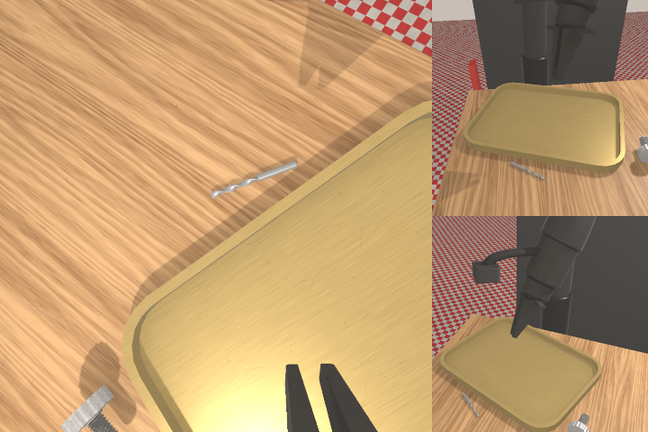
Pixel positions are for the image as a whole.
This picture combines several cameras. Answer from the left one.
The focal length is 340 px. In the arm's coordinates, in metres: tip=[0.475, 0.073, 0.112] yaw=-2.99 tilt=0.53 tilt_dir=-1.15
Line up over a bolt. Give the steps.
Bolt: pixel (91, 414)
Where the gripper would land: (293, 303)
Error right in the picture ≈ -0.142 m
Error up in the picture ≈ -0.071 m
Picture right, in the arm's axes = (cos(yaw), sin(yaw)) = (cos(-2.99), sin(-2.99)) = (-0.989, -0.151)
Picture up, in the arm's axes = (-sin(yaw), cos(yaw)) = (0.151, -0.989)
Move = error right × picture right + error up × picture up = -0.142 × (-0.989, -0.151) + (-0.071) × (0.151, -0.989) = (0.130, 0.092) m
New position = tip + move = (0.475, 0.073) + (0.130, 0.092) = (0.605, 0.165) m
Distance to move = √(0.130² + 0.092²) = 0.159 m
Already lined up (within 0.02 m)? 0.159 ≥ 0.02, so no
